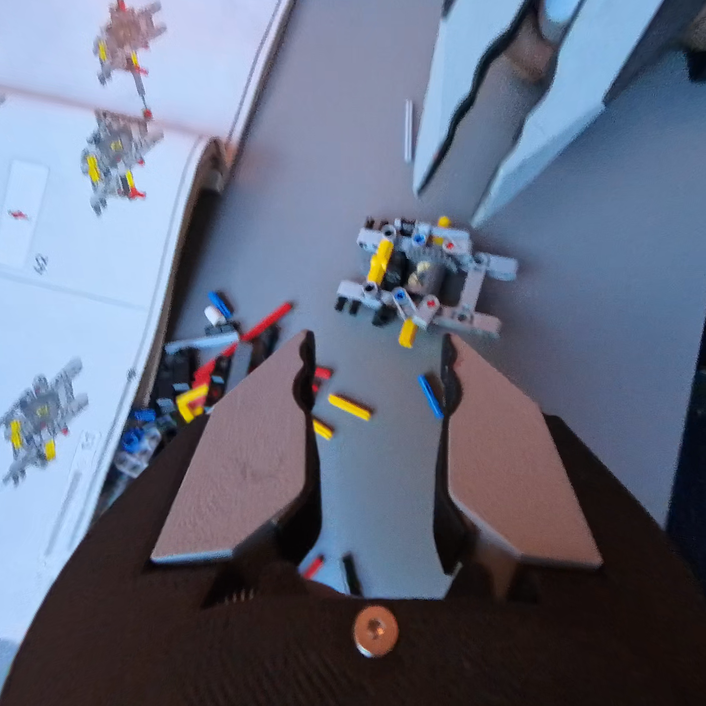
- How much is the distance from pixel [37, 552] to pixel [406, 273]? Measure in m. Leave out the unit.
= 0.223
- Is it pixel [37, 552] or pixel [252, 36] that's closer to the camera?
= pixel [37, 552]
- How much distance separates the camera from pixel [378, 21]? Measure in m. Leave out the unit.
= 0.253
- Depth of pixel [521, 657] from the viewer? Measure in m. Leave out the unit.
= 0.044
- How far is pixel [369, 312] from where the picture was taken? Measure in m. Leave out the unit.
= 0.210
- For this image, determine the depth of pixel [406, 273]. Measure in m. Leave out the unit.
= 0.199
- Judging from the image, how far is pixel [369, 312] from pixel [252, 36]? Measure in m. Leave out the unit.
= 0.192
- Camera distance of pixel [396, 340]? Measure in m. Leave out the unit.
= 0.205
